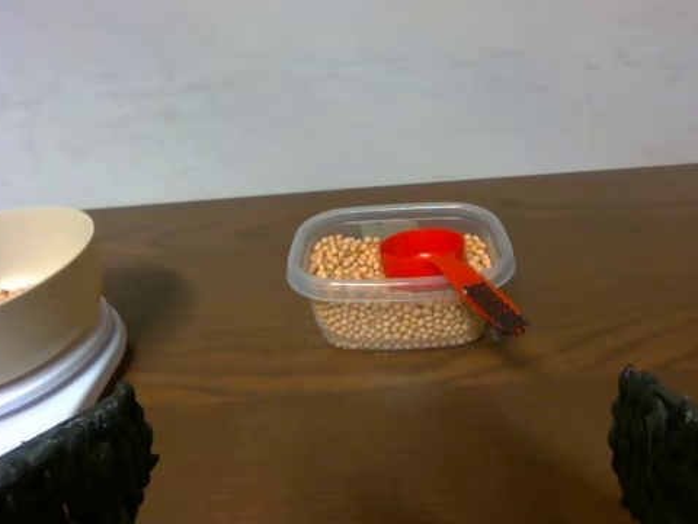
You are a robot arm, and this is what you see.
Query: does the tool need to go right to center on the bowl at 19,248
Return a boolean.
Result: False
Query: How far away is the scoop at 410,259 from the hand's fingertips (m)? Round it.
Result: About 0.23 m.
Query: remaining TCP advance to the bowl at 19,248 (m)? Round it.
Result: About 0.27 m.
